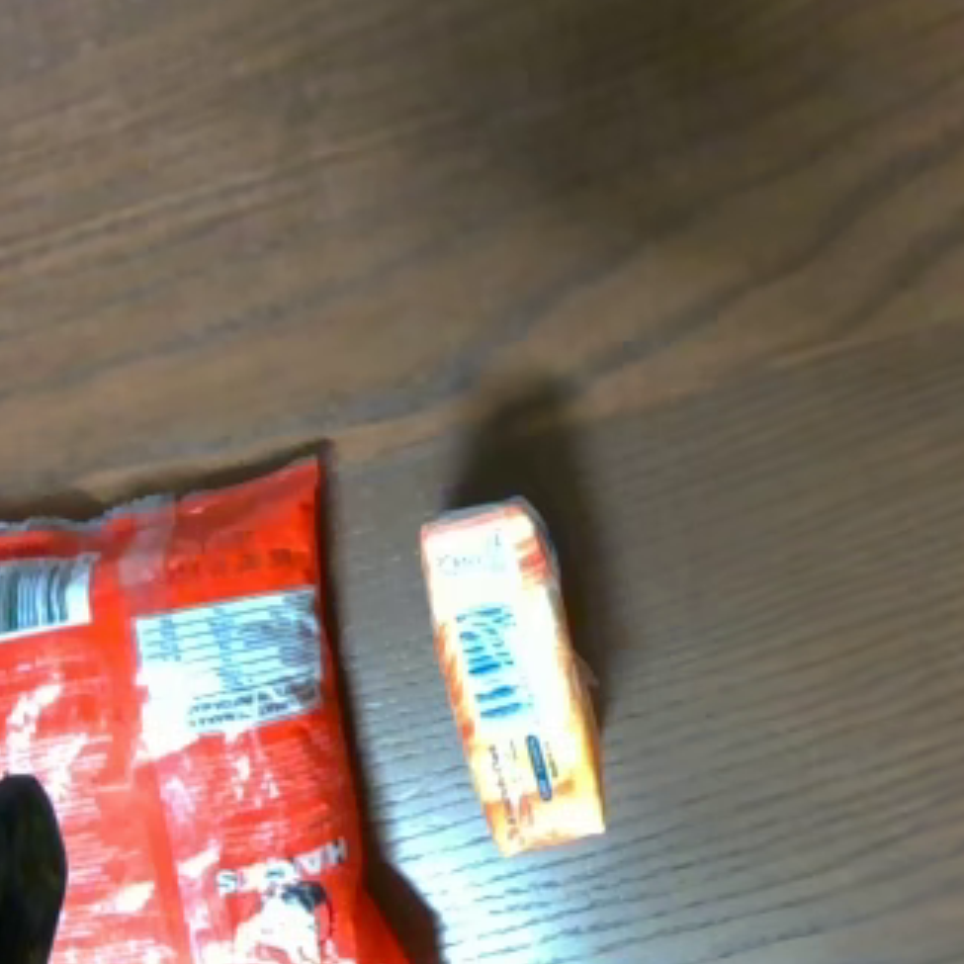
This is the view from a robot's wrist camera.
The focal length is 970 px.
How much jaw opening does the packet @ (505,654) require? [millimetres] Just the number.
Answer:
28
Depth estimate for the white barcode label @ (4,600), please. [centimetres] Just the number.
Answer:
23.5
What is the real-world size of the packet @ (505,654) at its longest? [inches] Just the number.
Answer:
3.0
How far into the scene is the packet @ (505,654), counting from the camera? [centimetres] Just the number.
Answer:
20.8
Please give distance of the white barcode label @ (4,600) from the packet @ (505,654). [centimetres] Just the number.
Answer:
12.7
